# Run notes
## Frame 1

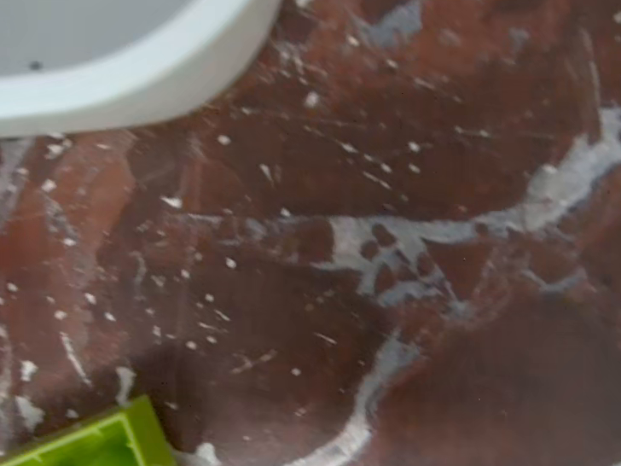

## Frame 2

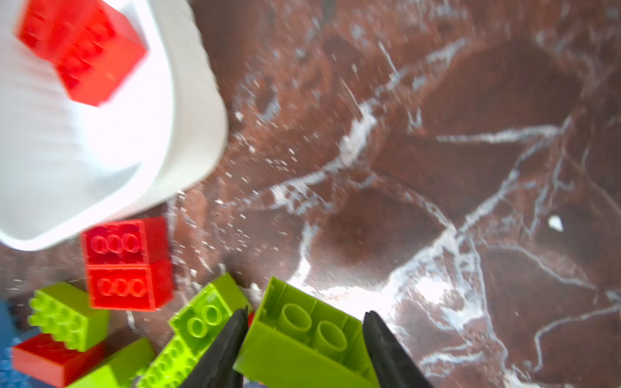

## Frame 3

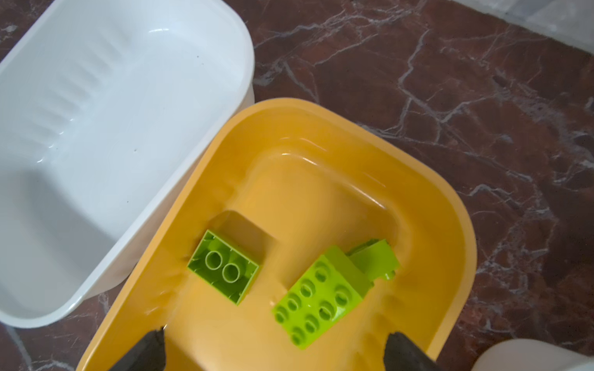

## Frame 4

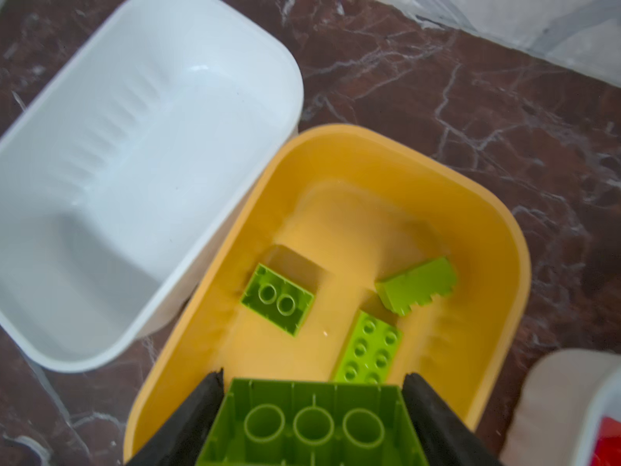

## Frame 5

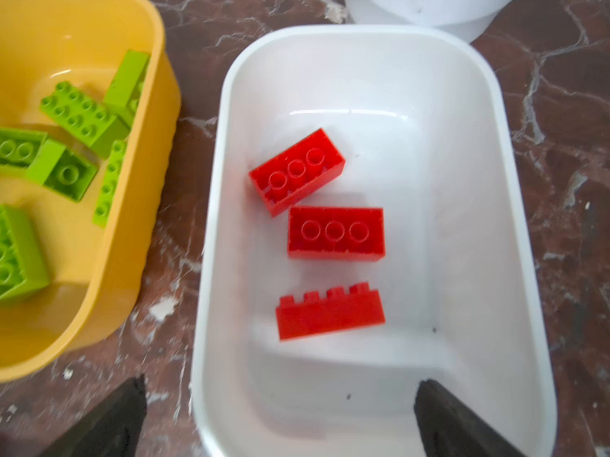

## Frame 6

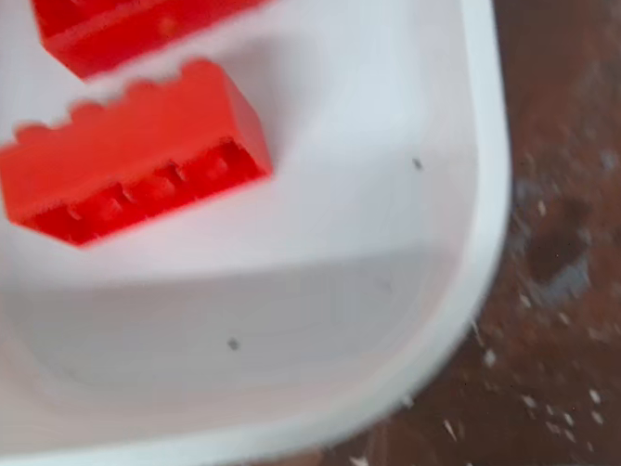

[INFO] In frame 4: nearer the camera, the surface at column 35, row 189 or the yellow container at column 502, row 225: The yellow container at column 502, row 225
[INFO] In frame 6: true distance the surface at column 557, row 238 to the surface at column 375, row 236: 5.2 cm
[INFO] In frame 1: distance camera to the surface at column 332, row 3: 16.2 cm
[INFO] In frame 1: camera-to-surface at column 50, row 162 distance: 16.1 cm
